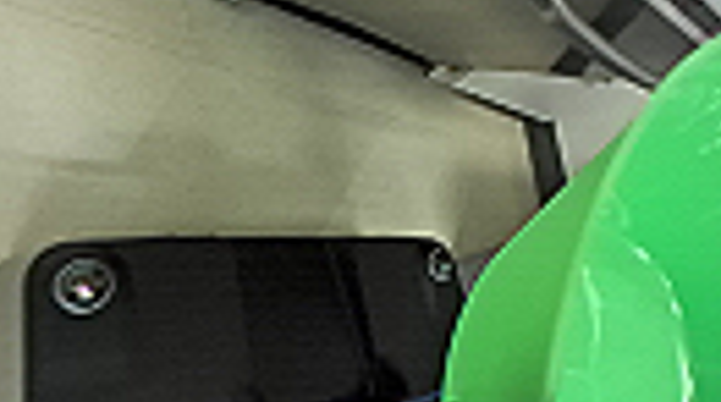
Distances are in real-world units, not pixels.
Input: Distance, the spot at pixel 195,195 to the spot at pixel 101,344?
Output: 457 millimeters
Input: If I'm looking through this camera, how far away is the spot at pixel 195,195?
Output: 948 millimeters
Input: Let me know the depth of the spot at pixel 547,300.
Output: 122 millimeters
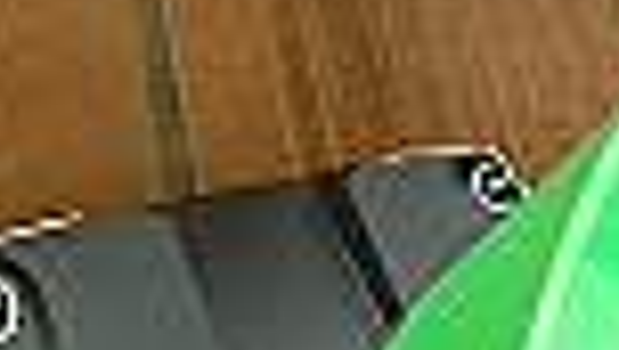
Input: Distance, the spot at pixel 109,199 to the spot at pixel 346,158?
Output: 376 millimeters
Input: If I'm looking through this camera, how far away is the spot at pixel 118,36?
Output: 978 millimeters
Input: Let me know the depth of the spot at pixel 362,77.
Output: 1188 millimeters
